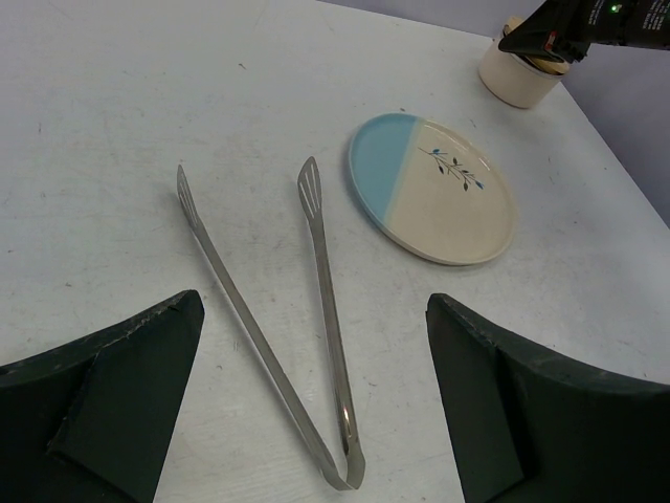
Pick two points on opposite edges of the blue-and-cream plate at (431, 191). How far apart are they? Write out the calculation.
Physical size ≈ 20.5 cm
Edge pixels: (359, 131), (502, 250)
Size in the image = √((502 - 359)² + (250 - 131)²) = 186 px
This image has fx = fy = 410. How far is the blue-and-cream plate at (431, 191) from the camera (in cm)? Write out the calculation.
Distance = focal length · physical size / size in the image = 410 · 20.5 / 186 = 45.2 cm
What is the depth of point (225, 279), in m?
0.33
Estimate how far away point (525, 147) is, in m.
0.58
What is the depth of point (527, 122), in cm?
61.9
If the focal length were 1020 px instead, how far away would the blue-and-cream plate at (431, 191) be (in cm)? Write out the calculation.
Distance = focal length · physical size / size in the image = 1020 · 20.5 / 186 = 112.4 cm
